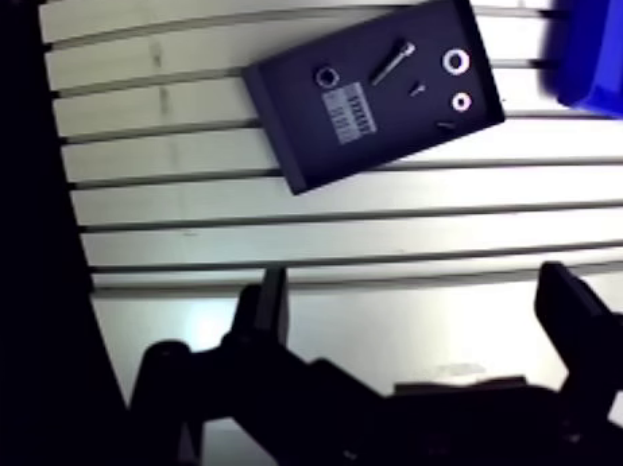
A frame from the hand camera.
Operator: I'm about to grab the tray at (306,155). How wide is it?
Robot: Approximately 12.9 centimeters
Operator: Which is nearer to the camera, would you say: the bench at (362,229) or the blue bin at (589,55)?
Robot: The blue bin
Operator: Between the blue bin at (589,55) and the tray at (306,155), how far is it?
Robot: Approximately 27.8 centimeters
